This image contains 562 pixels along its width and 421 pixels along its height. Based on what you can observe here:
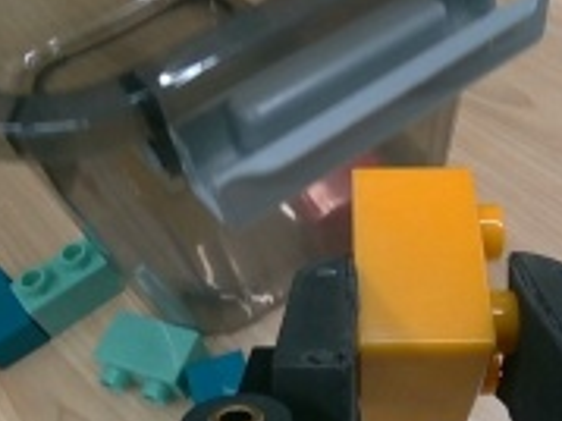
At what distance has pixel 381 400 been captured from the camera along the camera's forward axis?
0.10 meters

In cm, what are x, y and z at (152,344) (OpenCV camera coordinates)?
(-4.2, 4.5, 23.2)

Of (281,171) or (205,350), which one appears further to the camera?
(205,350)

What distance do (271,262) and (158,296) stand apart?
0.120 feet

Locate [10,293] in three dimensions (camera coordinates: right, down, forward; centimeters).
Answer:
(-9.4, 3.0, 25.4)

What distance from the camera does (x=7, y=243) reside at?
290 millimetres

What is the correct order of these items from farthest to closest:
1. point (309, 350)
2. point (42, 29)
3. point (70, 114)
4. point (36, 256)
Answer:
point (42, 29)
point (36, 256)
point (70, 114)
point (309, 350)

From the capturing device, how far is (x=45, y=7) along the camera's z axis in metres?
0.36

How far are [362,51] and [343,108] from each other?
24 mm

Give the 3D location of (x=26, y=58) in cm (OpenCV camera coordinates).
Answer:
(-12.2, -7.3, 36.1)

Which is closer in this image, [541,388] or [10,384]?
[541,388]

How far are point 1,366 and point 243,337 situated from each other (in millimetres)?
85

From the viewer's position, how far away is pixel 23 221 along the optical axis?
296mm

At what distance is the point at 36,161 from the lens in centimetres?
13.8

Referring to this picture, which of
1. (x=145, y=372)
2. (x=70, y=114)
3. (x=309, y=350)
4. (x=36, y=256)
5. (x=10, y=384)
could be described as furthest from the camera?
(x=36, y=256)

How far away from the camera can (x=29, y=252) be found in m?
0.28

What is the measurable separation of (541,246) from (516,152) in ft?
0.16

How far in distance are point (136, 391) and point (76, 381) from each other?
0.02m

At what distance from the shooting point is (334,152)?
0.465 feet

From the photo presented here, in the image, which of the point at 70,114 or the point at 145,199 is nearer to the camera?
the point at 70,114

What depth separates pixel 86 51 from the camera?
0.36 metres

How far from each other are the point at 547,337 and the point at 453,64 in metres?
0.08

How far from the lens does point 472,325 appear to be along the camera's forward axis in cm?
9.1
